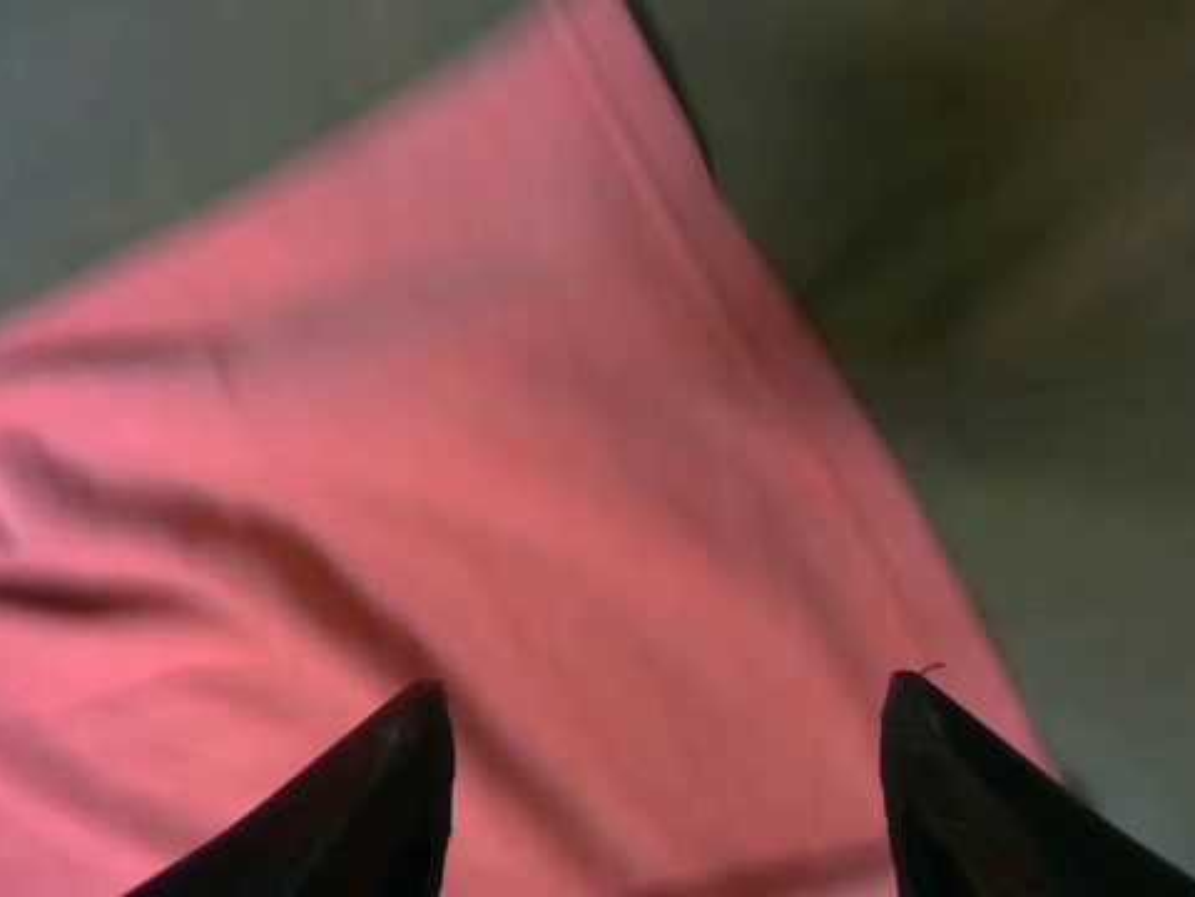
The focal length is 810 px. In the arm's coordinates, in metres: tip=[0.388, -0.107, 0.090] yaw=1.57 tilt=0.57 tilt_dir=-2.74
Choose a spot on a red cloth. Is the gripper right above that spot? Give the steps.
Red cloth: at (431, 432)
Going straight down, the gripper lands at: (761, 631)
Error right in the picture ≈ -0.086 m
Error up in the picture ≈ 0.049 m
Picture right, in the arm's axes = (cos(yaw), sin(yaw)) = (cos(1.57), sin(1.57)) = (0.001, 1.000)
Picture up, in the arm's axes = (-sin(yaw), cos(yaw)) = (-1.000, 0.001)
Move = error right × picture right + error up × picture up = -0.086 × (0.001, 1.000) + 0.049 × (-1.000, 0.001) = (-0.049, -0.086) m
Target = tip + move = (0.388, -0.107) + (-0.049, -0.086) = (0.339, -0.193) m
Distance to move = √((-0.049)² + (-0.086)²) = 0.099 m
Lined up (within 0.02 m)? 0.099 ≥ 0.02, so no
